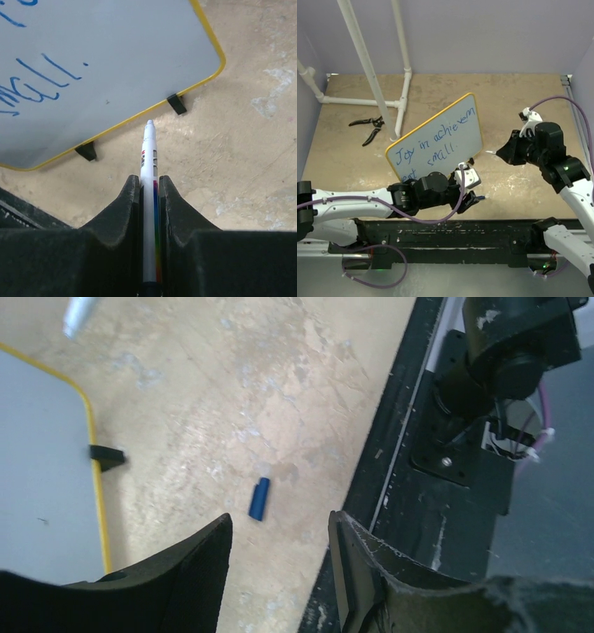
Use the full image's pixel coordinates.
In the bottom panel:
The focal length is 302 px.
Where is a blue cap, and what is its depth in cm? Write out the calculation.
Location: (259, 498)
Endpoints: (255, 518), (263, 477)
Size in pixels = sqrt((263 - 255)^2 + (518 - 477)^2) = 42 px
Actual size: about 4.1 cm
Distance from the camera = focal length * actual size / size in pixels = 302 * 4.1 / 42 = 29.5 cm
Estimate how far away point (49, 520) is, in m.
0.211
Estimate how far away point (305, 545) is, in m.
0.284
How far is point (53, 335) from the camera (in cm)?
33.3
